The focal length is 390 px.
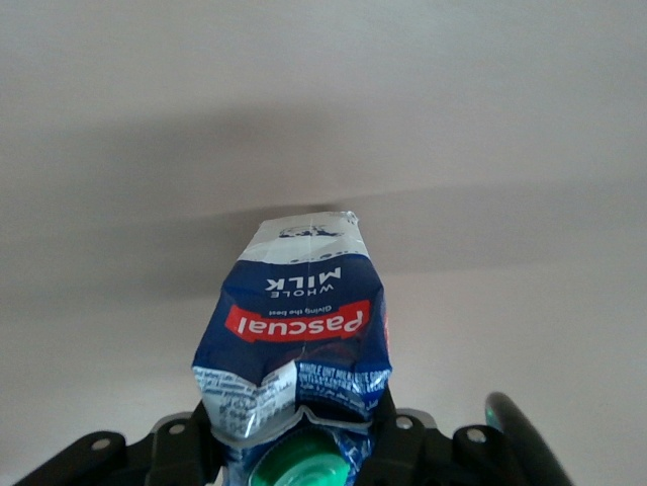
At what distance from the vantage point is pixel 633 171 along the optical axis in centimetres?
33.0

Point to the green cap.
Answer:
(303, 472)

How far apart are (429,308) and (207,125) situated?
265mm

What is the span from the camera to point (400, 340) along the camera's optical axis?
40.8 cm

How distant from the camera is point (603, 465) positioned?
1.645 ft

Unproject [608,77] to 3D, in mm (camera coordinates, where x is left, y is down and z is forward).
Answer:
(-216, -128, 297)

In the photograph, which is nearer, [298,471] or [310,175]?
[298,471]

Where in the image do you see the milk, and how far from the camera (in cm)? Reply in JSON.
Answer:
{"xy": [298, 325], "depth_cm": 12.7}

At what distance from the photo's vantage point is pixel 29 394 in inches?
17.21

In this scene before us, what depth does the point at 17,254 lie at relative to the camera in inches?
14.10

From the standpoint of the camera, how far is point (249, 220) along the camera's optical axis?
1.136 feet

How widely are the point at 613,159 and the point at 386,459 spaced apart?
0.346 m

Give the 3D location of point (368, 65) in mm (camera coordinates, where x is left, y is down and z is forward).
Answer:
(-32, -134, 291)

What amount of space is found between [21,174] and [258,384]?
1.101ft

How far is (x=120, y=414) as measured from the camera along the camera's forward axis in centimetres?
45.4

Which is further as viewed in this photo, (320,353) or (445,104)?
(445,104)

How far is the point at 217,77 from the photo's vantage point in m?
0.294

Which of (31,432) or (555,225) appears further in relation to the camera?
(31,432)

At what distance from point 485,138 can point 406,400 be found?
29.8 cm
